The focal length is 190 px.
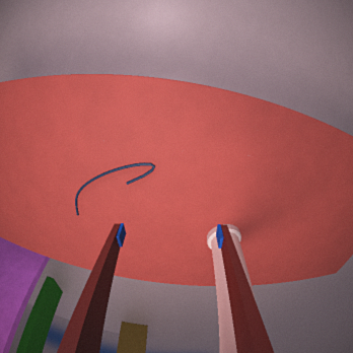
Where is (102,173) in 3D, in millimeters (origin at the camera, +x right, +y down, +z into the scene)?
(-160, -6, 386)

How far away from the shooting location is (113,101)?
316mm

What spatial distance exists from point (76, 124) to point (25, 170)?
0.752ft

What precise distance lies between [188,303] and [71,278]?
58.69 inches

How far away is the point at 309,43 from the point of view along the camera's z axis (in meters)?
0.685

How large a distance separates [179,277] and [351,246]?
2.491 ft

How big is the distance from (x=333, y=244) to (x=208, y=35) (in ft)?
3.513

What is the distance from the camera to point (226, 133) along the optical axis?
34.1 centimetres

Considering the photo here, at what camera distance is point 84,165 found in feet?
1.255

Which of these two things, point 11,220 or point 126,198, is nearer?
point 126,198

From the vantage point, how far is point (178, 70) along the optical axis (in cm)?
83.8

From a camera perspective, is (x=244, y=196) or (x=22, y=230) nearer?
(x=244, y=196)

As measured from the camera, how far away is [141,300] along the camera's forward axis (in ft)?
6.569

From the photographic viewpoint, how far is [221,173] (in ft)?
1.255

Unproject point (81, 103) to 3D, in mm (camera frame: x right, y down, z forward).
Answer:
(-185, -142, 317)

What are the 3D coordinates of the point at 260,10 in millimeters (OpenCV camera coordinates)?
(417, -859, 640)

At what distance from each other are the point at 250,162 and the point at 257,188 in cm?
7.0

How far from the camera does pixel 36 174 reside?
15.69 inches

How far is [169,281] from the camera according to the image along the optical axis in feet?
1.940

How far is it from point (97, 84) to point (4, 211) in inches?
23.11
